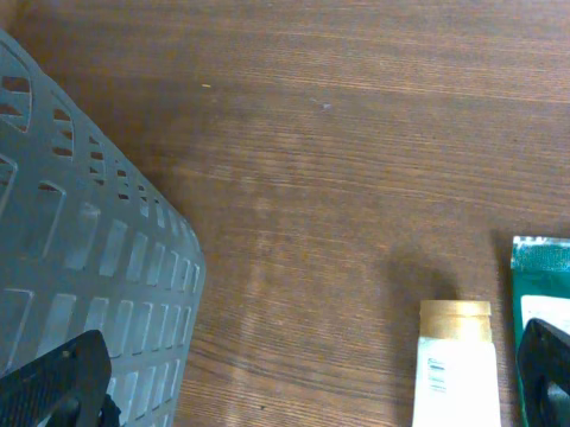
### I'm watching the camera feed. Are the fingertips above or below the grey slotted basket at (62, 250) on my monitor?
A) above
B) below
B

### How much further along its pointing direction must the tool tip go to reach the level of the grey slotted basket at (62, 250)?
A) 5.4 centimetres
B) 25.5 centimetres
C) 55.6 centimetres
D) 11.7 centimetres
A

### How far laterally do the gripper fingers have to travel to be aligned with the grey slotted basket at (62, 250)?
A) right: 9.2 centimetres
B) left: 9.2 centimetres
B

